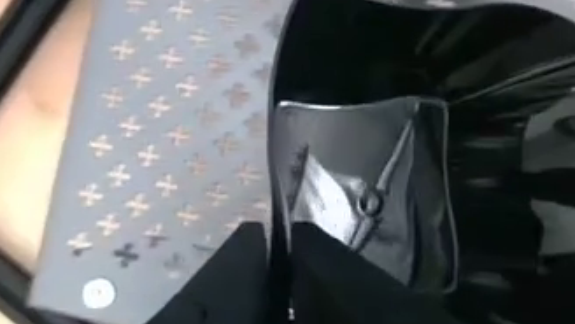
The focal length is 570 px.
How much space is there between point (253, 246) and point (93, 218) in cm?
9.4

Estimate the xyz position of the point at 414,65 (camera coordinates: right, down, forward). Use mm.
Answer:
(33, -25, 152)

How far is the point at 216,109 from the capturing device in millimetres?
170

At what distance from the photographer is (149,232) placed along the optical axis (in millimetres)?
170

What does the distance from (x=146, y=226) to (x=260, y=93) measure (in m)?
0.053

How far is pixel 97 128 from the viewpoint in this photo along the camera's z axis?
17.1 cm

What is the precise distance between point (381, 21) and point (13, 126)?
0.230m

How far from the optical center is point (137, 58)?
17.1 centimetres

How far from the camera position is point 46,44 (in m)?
0.297

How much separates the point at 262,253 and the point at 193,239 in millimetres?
83

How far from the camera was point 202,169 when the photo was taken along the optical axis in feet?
0.556

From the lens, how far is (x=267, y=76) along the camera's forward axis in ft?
0.561

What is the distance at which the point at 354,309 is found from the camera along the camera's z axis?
0.072m

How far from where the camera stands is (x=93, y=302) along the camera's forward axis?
17.0 centimetres

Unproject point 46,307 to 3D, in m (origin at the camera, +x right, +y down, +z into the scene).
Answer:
(-0.076, 0.046, 0.172)

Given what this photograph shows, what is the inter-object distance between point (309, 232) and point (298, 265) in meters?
0.010

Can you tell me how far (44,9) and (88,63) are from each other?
14.0cm

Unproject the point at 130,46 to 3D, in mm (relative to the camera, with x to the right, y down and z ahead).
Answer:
(-49, -36, 171)
